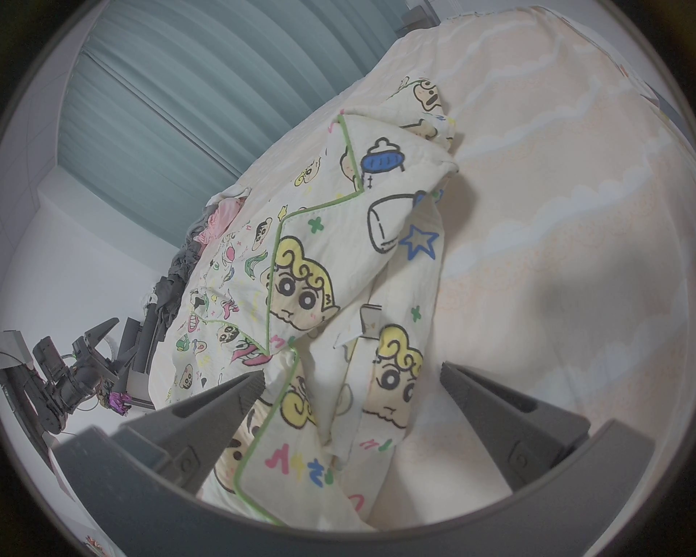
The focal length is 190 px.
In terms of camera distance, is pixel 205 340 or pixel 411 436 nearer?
pixel 411 436

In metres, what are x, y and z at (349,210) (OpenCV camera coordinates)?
(0.001, -0.032, 0.083)

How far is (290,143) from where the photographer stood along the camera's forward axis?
59.6 cm

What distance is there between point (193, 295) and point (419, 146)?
1.460 feet

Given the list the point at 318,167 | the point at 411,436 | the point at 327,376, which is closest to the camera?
the point at 411,436

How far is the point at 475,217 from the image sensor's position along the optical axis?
3.55 inches

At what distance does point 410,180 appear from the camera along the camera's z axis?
7.1 centimetres

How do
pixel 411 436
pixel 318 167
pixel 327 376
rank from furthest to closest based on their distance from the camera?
pixel 318 167 > pixel 327 376 > pixel 411 436

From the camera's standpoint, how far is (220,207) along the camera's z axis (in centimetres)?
48.6

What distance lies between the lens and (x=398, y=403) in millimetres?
73

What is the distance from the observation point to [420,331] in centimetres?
8.4

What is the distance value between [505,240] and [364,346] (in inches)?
3.45

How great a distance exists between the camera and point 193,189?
1342 mm

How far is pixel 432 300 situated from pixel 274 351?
95 millimetres

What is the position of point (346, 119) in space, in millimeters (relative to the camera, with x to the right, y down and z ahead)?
(0, -84, 81)

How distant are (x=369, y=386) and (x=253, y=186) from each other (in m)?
0.721

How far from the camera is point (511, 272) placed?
6.9cm

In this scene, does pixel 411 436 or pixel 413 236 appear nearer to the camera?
pixel 411 436

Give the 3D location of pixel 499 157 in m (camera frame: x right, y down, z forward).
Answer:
(0.103, -0.082, 0.091)

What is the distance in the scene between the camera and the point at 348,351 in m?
0.090

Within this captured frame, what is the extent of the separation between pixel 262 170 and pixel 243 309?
708 millimetres

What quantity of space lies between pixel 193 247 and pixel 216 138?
3.561 ft

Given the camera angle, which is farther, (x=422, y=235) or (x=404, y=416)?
(x=422, y=235)
